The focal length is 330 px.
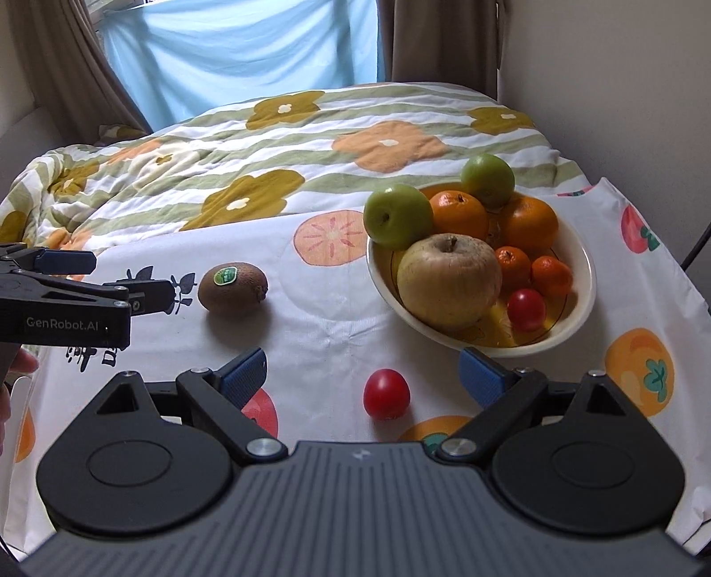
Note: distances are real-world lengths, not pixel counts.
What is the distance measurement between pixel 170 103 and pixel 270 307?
5.148 feet

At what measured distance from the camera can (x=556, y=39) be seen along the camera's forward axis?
2.434 ft

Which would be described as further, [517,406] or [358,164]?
[358,164]

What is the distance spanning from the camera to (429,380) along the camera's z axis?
0.221 m

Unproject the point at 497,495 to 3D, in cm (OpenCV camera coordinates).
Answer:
(2.3, 3.8, 4.3)

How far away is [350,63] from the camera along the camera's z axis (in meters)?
1.321

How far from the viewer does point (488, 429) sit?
2.48 inches

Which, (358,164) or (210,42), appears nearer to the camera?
(358,164)

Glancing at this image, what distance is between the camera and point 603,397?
70 mm

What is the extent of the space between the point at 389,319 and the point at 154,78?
1665 mm

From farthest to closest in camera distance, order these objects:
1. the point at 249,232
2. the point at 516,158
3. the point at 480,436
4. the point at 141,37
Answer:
the point at 141,37
the point at 516,158
the point at 249,232
the point at 480,436

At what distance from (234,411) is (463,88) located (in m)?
1.393

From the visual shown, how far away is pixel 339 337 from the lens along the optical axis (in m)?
0.251

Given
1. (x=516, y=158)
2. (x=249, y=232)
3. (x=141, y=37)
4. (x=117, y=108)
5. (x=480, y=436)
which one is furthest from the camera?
(x=117, y=108)

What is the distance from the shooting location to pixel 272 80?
131.3 cm

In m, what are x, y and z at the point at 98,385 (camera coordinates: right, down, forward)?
(-0.243, 0.105, 0.224)

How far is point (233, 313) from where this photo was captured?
25.6cm

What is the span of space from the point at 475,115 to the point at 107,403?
3.626 ft

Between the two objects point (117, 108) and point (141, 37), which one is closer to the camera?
point (141, 37)

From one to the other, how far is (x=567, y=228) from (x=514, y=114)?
838mm

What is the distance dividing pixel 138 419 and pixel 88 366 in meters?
0.289

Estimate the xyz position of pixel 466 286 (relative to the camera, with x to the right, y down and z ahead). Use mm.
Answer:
(66, 9, 197)

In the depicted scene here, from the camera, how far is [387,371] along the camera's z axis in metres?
0.210
